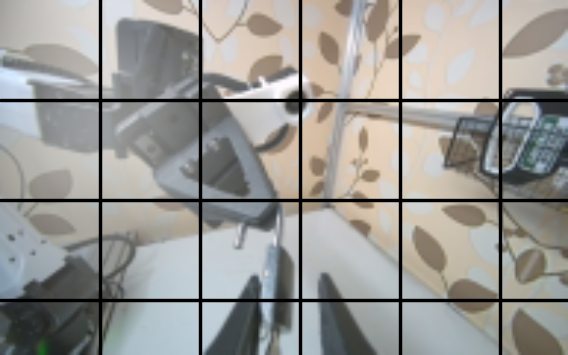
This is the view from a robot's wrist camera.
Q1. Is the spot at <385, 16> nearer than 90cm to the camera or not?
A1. yes

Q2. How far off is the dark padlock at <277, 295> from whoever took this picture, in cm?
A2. approximately 7.9cm

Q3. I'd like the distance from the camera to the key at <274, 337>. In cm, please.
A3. approximately 7.5cm

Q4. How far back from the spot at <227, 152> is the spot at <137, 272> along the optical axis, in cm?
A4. approximately 34.8cm

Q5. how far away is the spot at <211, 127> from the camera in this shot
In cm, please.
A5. approximately 14.5cm

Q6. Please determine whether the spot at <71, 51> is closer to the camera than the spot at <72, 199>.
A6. yes

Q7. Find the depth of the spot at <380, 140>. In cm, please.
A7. approximately 67.9cm

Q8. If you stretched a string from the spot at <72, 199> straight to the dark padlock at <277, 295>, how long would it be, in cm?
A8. approximately 72.9cm

